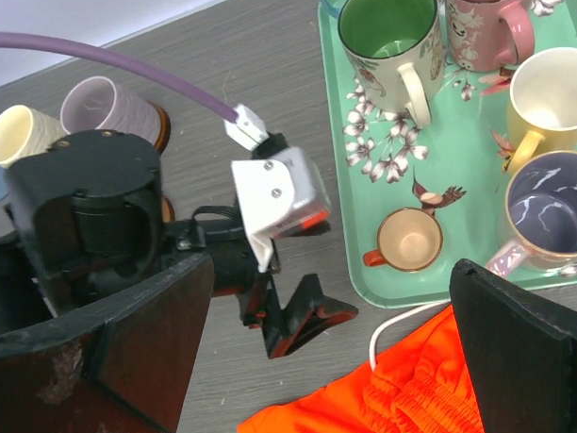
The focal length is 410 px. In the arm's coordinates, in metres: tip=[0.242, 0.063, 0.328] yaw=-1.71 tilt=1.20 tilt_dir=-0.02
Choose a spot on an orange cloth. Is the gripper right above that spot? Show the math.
Orange cloth: pixel (407, 401)
Spot straight below the gripper: (424, 318)
Error right in the picture ~ -0.014 m
Error up in the picture ~ -0.075 m
Picture right, in the arm's axes = (cos(yaw), sin(yaw)) = (cos(-1.71), sin(-1.71)) = (-0.139, -0.990)
Picture up, in the arm's axes = (-sin(yaw), cos(yaw)) = (0.990, -0.139)
Move = error right * picture right + error up * picture up = -0.014 * (-0.139, -0.990) + (-0.075) * (0.990, -0.139) = (-0.072, 0.024) m
New position = tip + move = (0.242, 0.063) + (-0.072, 0.024) = (0.170, 0.087) m
Distance to move = sqrt((-0.072)**2 + 0.024**2) = 0.076 m
Lined up (within 0.02 m)? 0.076 >= 0.02, so no
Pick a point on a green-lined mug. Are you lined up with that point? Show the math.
Green-lined mug: pixel (387, 24)
Spot straight below the gripper: (424, 318)
Error right in the picture ~ -0.010 m
Error up in the picture ~ 0.326 m
Picture right, in the arm's axes = (cos(yaw), sin(yaw)) = (cos(-1.71), sin(-1.71)) = (-0.139, -0.990)
Picture up, in the arm's axes = (-sin(yaw), cos(yaw)) = (0.990, -0.139)
Move = error right * picture right + error up * picture up = -0.010 * (-0.139, -0.990) + 0.326 * (0.990, -0.139) = (0.324, -0.035) m
New position = tip + move = (0.242, 0.063) + (0.324, -0.035) = (0.566, 0.028) m
Distance to move = sqrt(0.324**2 + (-0.035)**2) = 0.326 m
Lined up (within 0.02 m)? 0.326 >= 0.02, so no
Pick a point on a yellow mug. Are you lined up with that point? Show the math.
Yellow mug: pixel (563, 81)
Spot straight below the gripper: (424, 318)
Error right in the picture ~ 0.153 m
Error up in the picture ~ 0.208 m
Picture right, in the arm's axes = (cos(yaw), sin(yaw)) = (cos(-1.71), sin(-1.71)) = (-0.139, -0.990)
Picture up, in the arm's axes = (-sin(yaw), cos(yaw)) = (0.990, -0.139)
Move = error right * picture right + error up * picture up = 0.153 * (-0.139, -0.990) + 0.208 * (0.990, -0.139) = (0.185, -0.180) m
New position = tip + move = (0.242, 0.063) + (0.185, -0.180) = (0.427, -0.117) m
Distance to move = sqrt(0.185**2 + (-0.180)**2) = 0.258 m
Lined up (within 0.02 m)? 0.258 >= 0.02, so no
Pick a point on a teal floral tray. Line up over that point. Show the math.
Teal floral tray: pixel (399, 160)
Spot straight below the gripper: (424, 318)
Error right in the picture ~ -0.016 m
Error up in the picture ~ 0.182 m
Picture right, in the arm's axes = (cos(yaw), sin(yaw)) = (cos(-1.71), sin(-1.71)) = (-0.139, -0.990)
Picture up, in the arm's axes = (-sin(yaw), cos(yaw)) = (0.990, -0.139)
Move = error right * picture right + error up * picture up = -0.016 * (-0.139, -0.990) + 0.182 * (0.990, -0.139) = (0.182, -0.009) m
New position = tip + move = (0.242, 0.063) + (0.182, -0.009) = (0.424, 0.054) m
Distance to move = sqrt(0.182**2 + (-0.009)**2) = 0.182 m
Lined up already (within 0.02 m)? 0.182 >= 0.02, so no
